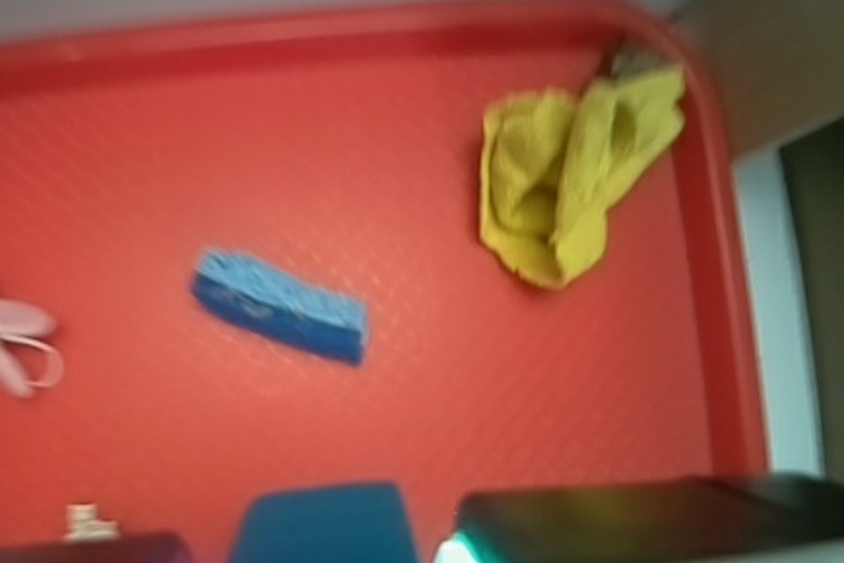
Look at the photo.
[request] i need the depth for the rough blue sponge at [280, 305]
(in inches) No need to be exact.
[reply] around 10 inches
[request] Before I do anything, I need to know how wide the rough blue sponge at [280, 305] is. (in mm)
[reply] around 27 millimetres
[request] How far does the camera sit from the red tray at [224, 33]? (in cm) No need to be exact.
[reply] around 27 centimetres
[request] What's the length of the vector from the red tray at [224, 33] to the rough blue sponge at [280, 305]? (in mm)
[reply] around 120 millimetres
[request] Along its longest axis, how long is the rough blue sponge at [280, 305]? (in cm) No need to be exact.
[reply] around 8 centimetres
